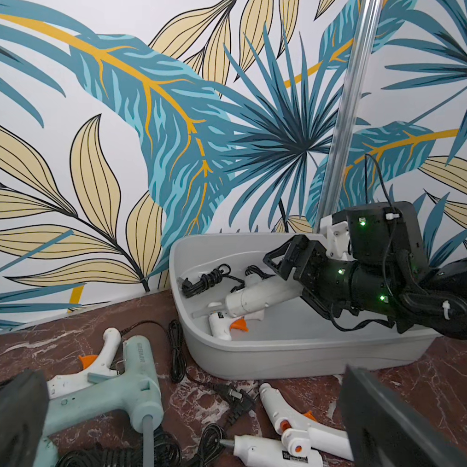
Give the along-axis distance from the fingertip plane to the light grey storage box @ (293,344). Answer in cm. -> 24.0
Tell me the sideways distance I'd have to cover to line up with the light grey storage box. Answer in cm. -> right by 13.9
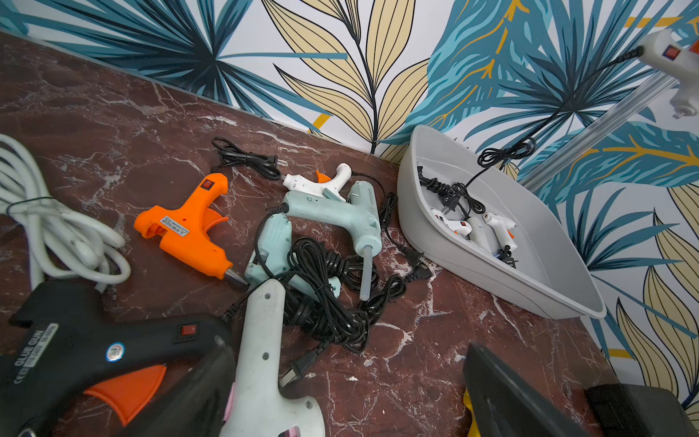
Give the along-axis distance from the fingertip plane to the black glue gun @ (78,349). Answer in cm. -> 5.1
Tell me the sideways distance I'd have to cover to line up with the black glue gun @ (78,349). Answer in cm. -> left by 18.9
